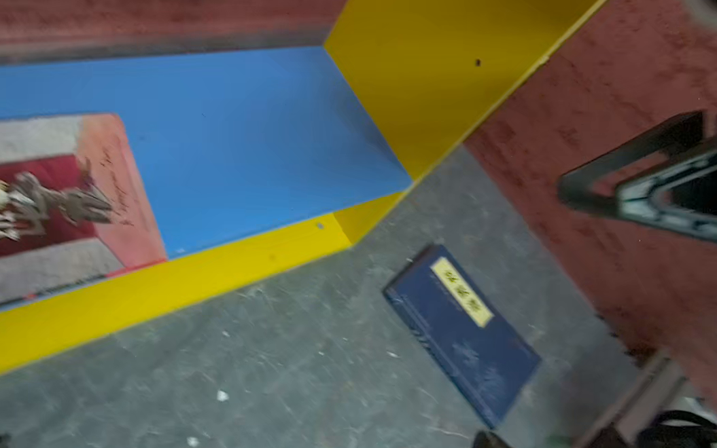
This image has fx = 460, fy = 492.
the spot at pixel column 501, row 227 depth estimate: 82.1 centimeters
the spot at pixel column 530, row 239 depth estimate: 84.7 centimeters
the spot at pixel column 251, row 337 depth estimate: 49.1 centimeters
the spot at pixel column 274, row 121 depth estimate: 45.9 centimeters
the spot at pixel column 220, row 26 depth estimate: 73.5 centimeters
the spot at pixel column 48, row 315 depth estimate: 37.4 centimeters
